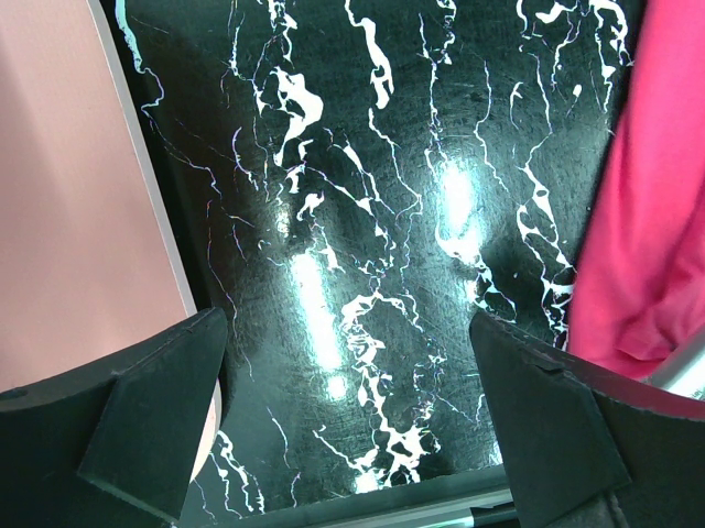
point <678, 96> farther than point <535, 465> by: 15.9 cm
more remote of point <139, 503> and point <533, 202>: point <533, 202>
point <1, 150> camera depth: 24.2 cm
point <557, 418> distance to camera: 9.0 cm
point <496, 250> depth: 29.0 cm
estimated 3D distance, point <535, 465> to point <557, 418>: 1.8 cm
